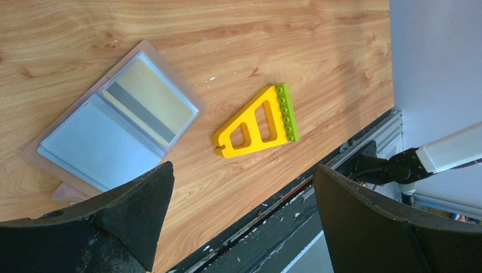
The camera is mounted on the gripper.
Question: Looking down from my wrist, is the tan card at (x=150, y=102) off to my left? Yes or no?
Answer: Yes

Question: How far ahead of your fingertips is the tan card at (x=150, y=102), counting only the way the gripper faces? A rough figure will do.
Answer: Around 12 cm

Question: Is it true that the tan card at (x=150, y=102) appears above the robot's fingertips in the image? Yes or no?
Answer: Yes

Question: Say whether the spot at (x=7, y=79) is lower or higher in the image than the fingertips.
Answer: Higher

